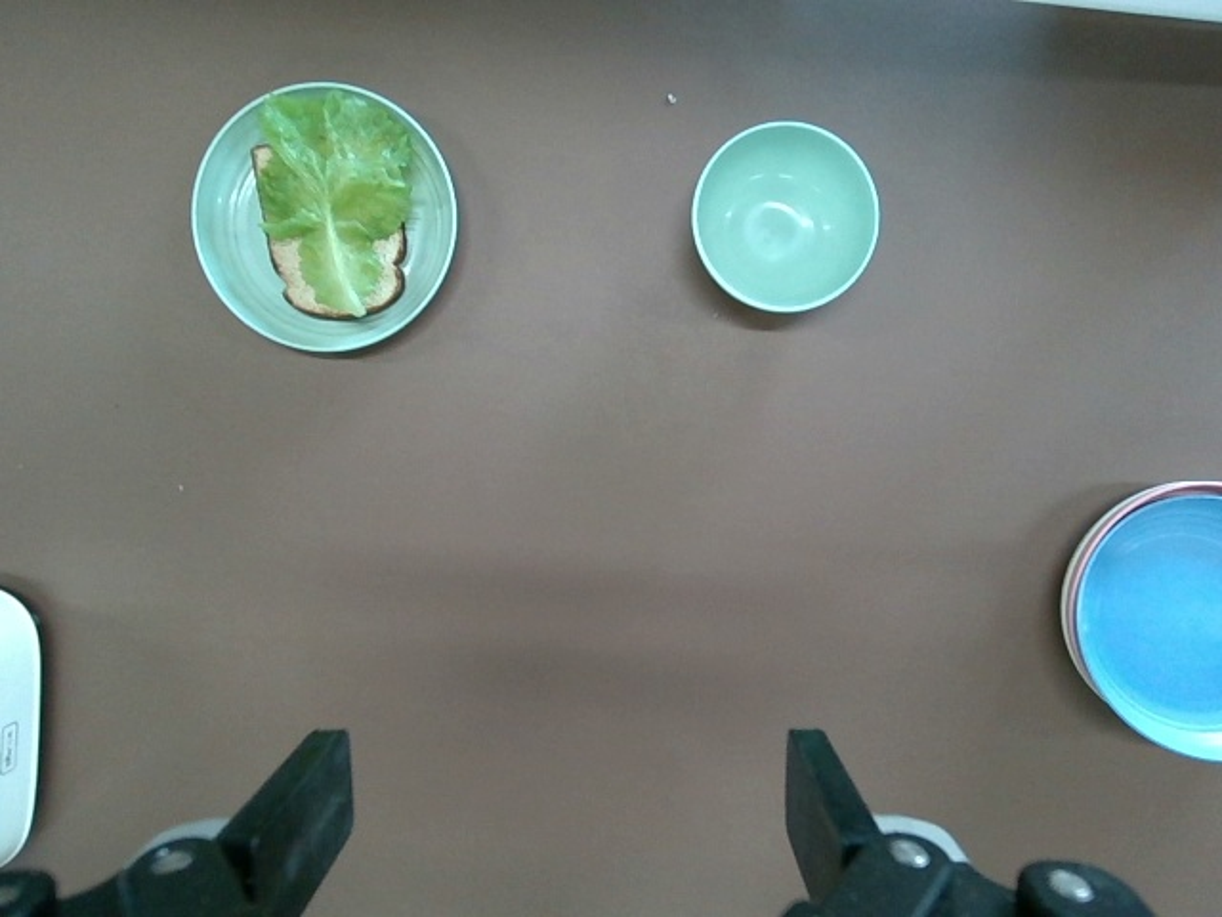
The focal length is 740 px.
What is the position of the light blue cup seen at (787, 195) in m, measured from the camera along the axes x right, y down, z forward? (0.129, -0.205, 0.558)
